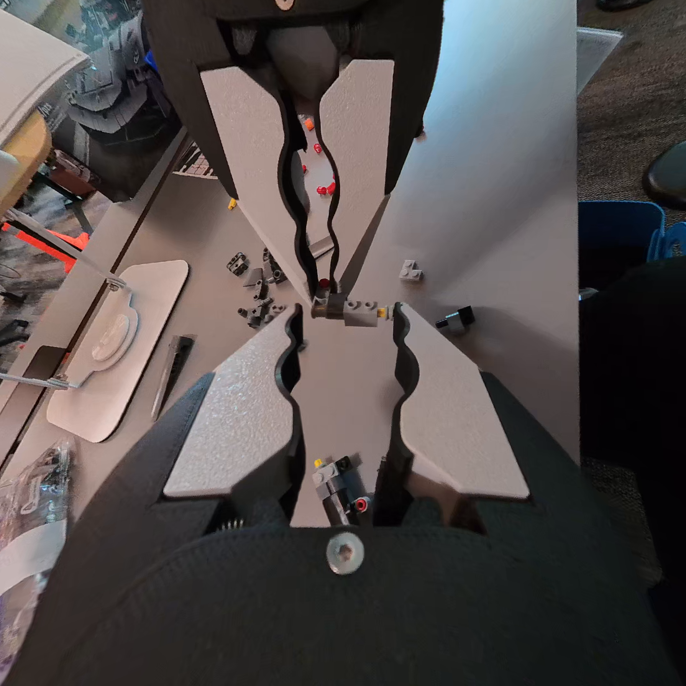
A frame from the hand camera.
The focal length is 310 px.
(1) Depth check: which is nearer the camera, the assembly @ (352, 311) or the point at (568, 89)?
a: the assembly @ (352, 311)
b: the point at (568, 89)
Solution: a
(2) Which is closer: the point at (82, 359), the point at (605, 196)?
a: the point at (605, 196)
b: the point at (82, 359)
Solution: b
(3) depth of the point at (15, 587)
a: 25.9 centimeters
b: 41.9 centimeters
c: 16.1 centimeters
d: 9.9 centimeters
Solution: a
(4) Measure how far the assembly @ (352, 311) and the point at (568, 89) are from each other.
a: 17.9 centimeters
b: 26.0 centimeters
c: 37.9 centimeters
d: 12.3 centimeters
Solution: b
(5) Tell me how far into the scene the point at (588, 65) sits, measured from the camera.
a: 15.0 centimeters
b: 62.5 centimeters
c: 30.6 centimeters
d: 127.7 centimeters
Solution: b
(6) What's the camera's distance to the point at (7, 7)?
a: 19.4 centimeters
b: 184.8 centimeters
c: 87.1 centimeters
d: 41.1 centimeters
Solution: d
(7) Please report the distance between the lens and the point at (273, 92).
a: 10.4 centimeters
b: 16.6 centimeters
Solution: a
